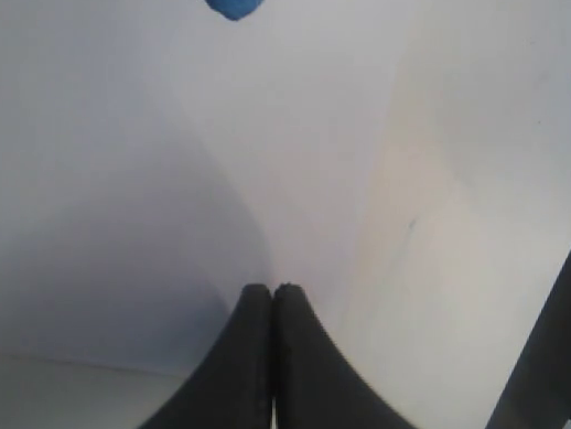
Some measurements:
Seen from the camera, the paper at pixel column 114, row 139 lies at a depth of four inches.
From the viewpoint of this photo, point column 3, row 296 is four inches away.
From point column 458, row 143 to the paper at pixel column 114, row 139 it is five inches.
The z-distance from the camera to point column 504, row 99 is eight inches.
